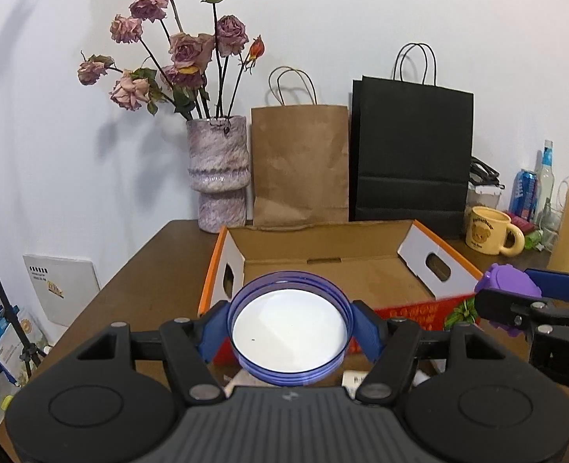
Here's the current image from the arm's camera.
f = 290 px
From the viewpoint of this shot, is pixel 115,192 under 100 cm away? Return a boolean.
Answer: true
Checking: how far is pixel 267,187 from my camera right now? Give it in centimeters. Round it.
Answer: That's 64 cm.
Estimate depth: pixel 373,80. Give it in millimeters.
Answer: Roughly 496 mm from the viewpoint.
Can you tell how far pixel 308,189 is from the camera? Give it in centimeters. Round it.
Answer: 61 cm, roughly.
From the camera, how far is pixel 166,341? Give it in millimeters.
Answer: The camera is 83 mm from pixel 166,341.
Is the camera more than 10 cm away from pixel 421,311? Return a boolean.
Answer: true
